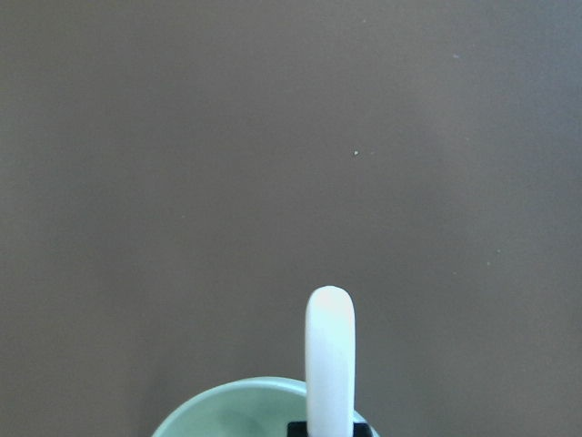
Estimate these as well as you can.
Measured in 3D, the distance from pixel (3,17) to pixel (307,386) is 13.1 inches.
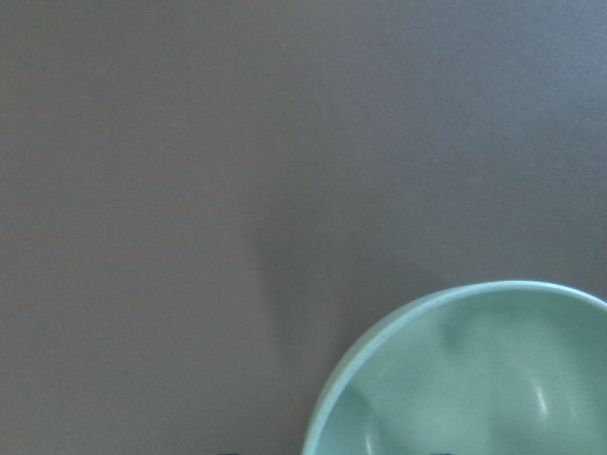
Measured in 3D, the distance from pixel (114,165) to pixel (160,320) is 2.5 inches.
